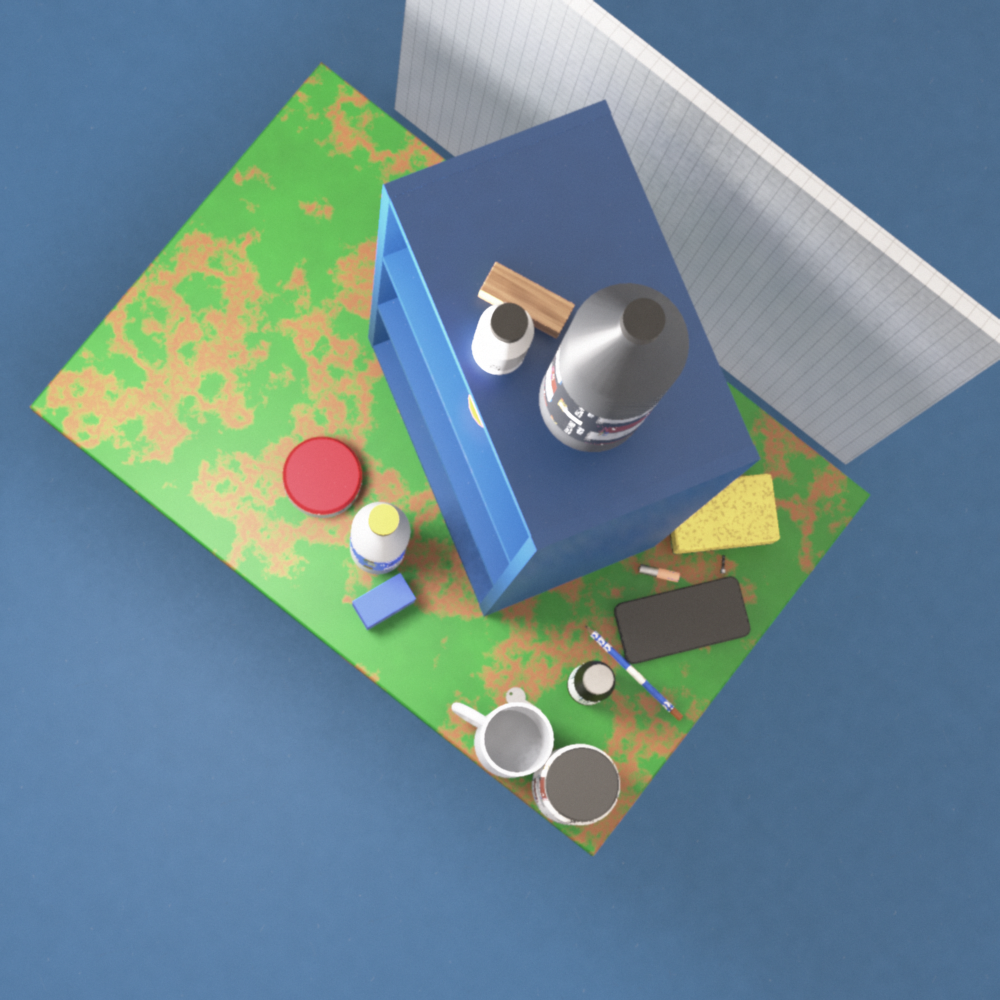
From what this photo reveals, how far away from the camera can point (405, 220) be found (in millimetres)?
1931

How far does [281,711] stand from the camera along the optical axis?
10.176 feet

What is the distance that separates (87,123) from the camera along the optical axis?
10.471 feet

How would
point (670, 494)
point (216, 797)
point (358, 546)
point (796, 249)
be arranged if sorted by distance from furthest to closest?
point (216, 797) → point (796, 249) → point (358, 546) → point (670, 494)

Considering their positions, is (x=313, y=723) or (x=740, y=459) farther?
(x=313, y=723)

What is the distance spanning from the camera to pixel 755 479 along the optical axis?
2.52 m

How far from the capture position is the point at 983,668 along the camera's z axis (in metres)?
3.18

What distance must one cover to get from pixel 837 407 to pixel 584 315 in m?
1.38

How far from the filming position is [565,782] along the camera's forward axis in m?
2.37

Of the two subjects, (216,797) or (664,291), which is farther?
(216,797)

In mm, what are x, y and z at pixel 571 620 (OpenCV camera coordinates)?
(77, 130, 2519)

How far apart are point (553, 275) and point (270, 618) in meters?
1.28

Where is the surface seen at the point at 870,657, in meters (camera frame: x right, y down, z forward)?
(0.505, 0.215, 3.173)

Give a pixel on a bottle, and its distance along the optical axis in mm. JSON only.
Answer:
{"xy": [613, 366], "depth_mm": 1659}

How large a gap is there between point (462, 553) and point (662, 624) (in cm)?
23.0

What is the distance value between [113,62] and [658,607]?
1219 mm

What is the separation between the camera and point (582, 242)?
6.364 feet

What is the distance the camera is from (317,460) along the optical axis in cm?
248.6
